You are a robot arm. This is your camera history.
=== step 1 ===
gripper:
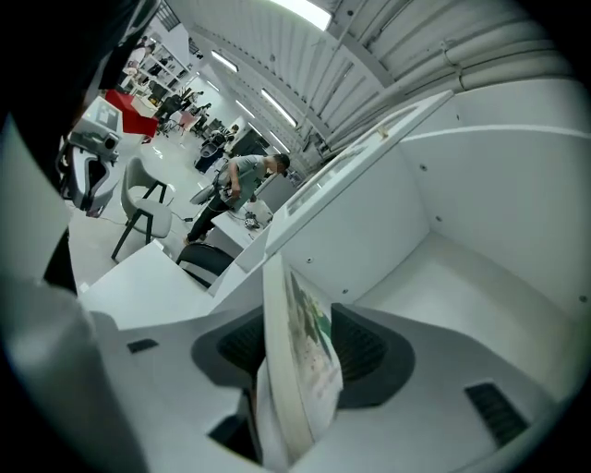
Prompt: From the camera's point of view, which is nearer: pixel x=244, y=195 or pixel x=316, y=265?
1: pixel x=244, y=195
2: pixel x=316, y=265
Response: 2: pixel x=316, y=265

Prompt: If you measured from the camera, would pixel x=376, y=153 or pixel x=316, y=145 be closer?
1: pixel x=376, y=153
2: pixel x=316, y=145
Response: 1: pixel x=376, y=153

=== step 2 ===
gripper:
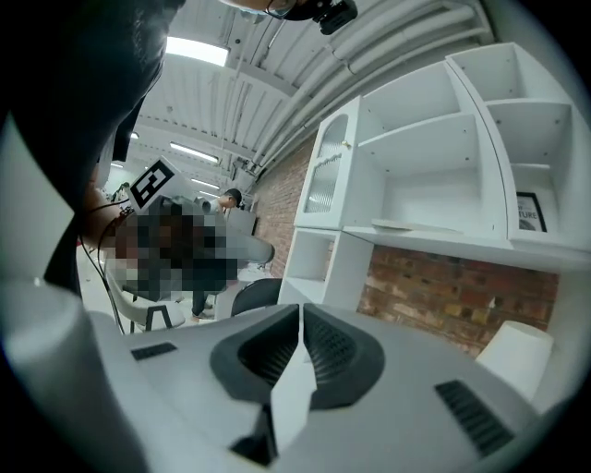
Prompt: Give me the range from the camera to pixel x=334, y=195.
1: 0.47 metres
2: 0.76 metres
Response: 1: 0.47 metres

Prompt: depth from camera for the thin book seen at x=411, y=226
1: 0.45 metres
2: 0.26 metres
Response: 2: 0.26 metres

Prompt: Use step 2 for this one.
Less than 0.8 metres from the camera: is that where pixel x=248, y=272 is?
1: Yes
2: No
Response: 2: No

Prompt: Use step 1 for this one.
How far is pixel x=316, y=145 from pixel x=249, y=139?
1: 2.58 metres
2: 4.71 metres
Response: 1: 2.58 metres

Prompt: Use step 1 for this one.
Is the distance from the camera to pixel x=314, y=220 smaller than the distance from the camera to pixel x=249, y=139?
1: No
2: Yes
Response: 2: Yes

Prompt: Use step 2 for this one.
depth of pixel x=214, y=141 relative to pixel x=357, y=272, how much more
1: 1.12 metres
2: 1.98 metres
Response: 2: 1.98 metres

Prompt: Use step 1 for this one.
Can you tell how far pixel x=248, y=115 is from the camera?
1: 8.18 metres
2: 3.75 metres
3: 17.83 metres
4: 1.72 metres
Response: 2: 3.75 metres

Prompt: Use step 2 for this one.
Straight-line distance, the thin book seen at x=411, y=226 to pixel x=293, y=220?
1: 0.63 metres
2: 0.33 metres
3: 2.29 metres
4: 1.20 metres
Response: 4: 1.20 metres

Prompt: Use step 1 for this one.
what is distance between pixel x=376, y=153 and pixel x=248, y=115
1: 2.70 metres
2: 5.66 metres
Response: 2: 5.66 metres

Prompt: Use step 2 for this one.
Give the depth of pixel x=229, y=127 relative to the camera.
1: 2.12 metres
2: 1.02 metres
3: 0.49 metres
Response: 1: 2.12 metres

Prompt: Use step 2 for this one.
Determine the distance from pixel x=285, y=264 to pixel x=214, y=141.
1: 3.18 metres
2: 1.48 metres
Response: 1: 3.18 metres

